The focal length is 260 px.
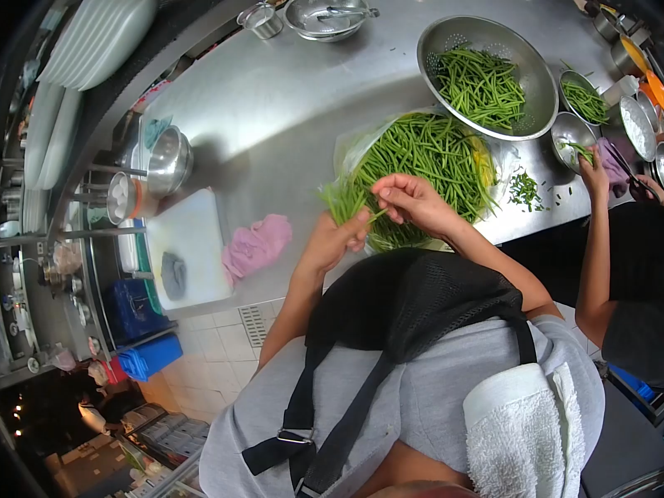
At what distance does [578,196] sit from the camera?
42.6 centimetres

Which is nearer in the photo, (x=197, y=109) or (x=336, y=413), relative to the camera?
(x=336, y=413)

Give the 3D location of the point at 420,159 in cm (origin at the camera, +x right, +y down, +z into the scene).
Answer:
(18.8, -19.3, 50.1)

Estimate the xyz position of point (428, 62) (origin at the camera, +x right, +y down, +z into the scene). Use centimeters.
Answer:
(21.5, -43.3, 44.4)

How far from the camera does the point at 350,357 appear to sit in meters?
0.23

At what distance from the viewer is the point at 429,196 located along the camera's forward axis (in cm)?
35.0

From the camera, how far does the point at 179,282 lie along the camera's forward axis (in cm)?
77.5

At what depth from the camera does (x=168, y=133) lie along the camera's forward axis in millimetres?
706

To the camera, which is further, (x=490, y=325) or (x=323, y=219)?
(x=323, y=219)

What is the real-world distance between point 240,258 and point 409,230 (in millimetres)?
446

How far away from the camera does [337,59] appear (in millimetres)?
604

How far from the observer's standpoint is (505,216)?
1.641ft

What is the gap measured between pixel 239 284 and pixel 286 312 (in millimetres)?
359

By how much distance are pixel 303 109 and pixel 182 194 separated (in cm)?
49.7

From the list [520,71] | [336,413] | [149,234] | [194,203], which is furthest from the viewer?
[149,234]

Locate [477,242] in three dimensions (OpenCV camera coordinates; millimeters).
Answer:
(219, -11, 343)

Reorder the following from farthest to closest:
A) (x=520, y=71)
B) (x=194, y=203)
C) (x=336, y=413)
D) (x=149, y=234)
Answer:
(x=149, y=234)
(x=194, y=203)
(x=520, y=71)
(x=336, y=413)

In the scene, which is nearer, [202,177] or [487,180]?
[487,180]

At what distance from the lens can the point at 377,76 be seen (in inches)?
22.33

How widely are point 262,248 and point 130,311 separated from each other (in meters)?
1.86

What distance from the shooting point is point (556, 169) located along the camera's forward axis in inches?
17.36

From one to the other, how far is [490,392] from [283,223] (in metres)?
0.61

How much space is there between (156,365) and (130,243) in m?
1.20
